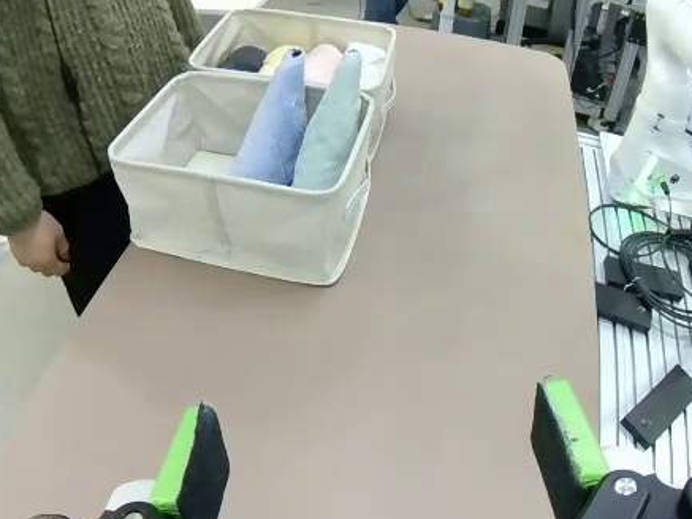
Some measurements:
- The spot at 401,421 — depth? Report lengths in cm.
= 56.0
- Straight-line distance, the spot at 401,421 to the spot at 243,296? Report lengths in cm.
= 23.4
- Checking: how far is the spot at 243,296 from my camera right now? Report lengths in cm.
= 65.7
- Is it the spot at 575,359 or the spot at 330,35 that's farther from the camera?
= spot at 330,35
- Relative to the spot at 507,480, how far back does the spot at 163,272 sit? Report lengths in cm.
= 15.6
